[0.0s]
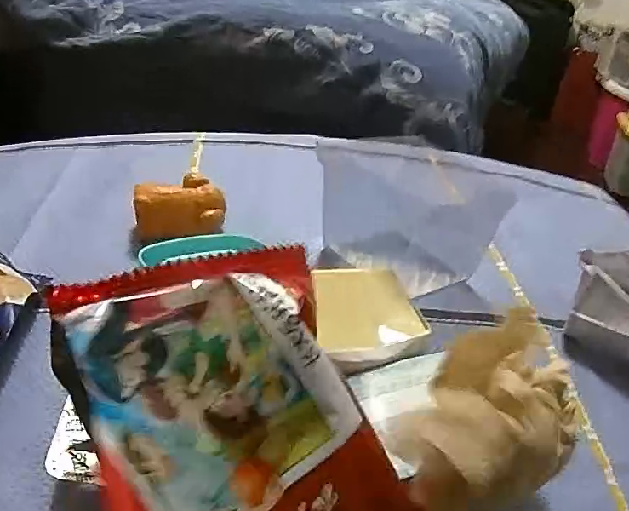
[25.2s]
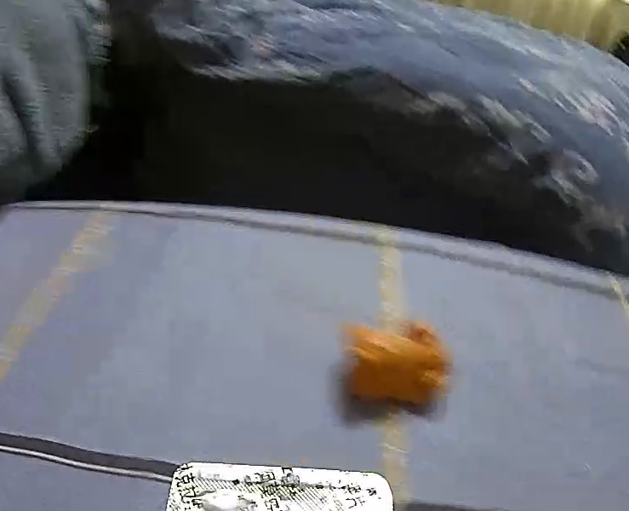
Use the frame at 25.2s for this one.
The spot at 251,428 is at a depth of 7 inches.
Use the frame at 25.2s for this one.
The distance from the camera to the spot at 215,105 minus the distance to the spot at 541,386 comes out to 14 inches.
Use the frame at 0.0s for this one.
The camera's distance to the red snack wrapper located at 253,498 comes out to 4 inches.
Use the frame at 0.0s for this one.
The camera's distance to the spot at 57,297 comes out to 4 inches.
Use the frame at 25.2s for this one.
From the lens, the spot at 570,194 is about 17 inches away.
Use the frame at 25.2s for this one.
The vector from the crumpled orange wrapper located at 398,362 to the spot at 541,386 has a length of 3 inches.
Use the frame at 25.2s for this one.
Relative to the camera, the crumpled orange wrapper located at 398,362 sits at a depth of 7 inches.
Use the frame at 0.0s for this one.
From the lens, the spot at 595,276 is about 8 inches away.
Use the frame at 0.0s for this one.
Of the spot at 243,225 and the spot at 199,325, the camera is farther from the spot at 243,225.
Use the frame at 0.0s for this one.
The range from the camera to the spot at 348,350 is 6 inches.
